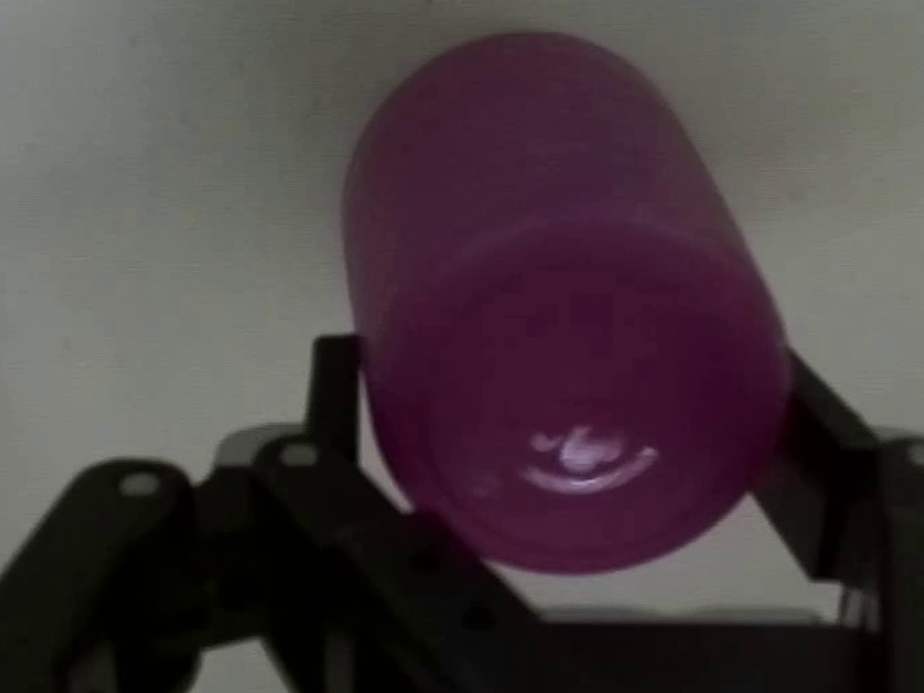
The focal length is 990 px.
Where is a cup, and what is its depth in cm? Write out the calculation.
Pixel: (543, 136)
Edge pixels: (368, 390), (732, 220)
Apparent span = √((732 - 368)² + (390 - 220)²) = 402 px
Physical span ≈ 5.8 cm
Distance = focal length · physical span / apparent span = 990 · 5.8 / 402 = 14.3 cm
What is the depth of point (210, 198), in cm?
21.9
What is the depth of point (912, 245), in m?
0.217
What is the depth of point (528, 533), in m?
0.151
